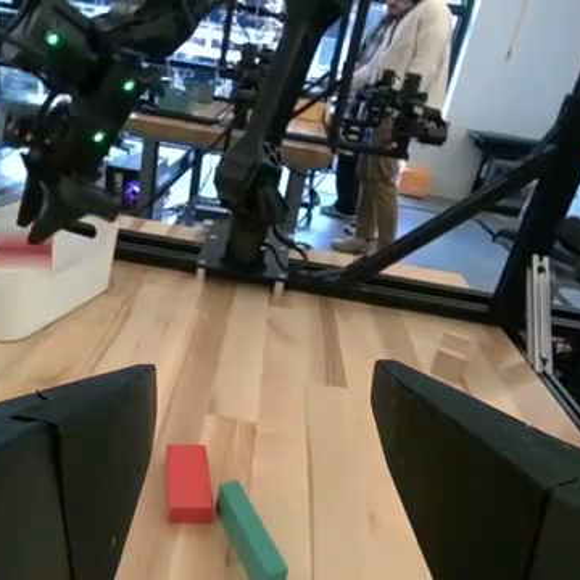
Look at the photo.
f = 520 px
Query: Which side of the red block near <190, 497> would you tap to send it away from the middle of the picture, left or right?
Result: Right
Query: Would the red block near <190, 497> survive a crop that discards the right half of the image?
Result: Yes
